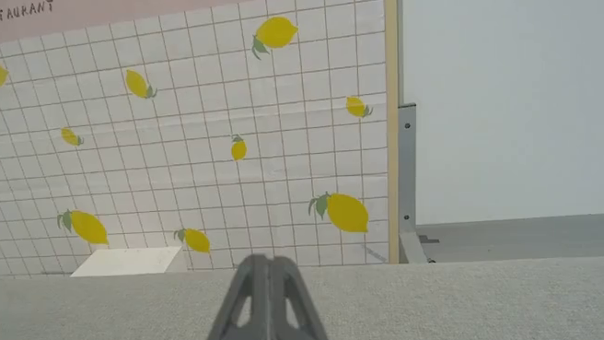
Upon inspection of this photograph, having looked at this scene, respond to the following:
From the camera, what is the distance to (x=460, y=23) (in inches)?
37.19

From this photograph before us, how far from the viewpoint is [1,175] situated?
950 millimetres

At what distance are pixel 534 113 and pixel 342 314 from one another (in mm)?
805

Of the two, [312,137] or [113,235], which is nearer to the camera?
[312,137]

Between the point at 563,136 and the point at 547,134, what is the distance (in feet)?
0.108

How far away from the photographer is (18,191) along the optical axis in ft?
3.146

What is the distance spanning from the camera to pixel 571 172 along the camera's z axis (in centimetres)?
102.1

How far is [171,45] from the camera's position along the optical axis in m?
0.829

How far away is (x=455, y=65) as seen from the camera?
0.969 meters

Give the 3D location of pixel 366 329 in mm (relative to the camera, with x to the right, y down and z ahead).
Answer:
(48, 116, 327)

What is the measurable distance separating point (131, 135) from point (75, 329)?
595mm

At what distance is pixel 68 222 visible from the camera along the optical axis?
3.200 feet

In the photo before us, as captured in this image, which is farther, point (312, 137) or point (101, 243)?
point (101, 243)

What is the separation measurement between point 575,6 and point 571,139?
25.4 centimetres

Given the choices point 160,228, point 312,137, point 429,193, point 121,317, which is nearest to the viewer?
point 121,317

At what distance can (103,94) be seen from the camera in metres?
0.870

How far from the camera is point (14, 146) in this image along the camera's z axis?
923 millimetres

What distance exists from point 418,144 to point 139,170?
59.6cm

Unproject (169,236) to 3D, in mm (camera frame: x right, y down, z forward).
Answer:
(-286, 144, 960)

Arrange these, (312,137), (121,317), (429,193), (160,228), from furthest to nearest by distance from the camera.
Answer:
(429,193) > (160,228) > (312,137) > (121,317)

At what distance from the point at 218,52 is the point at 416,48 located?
1.305 feet

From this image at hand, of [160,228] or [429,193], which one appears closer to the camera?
[160,228]

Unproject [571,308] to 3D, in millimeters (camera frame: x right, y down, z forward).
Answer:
(196, 101, 341)
